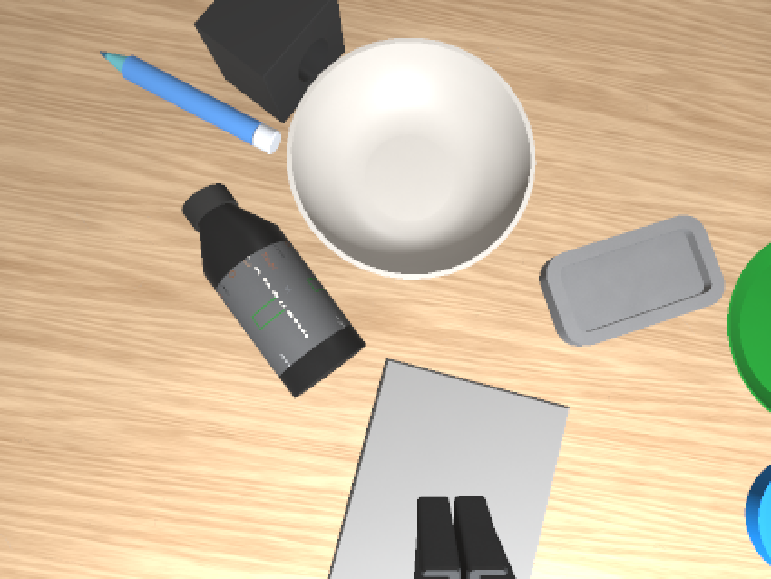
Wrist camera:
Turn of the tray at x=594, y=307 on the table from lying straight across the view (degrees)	18°
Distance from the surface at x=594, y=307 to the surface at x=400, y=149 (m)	0.164 metres
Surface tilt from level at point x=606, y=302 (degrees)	0°
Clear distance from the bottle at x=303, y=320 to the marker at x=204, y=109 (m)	0.037 metres
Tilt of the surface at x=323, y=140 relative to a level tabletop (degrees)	47°
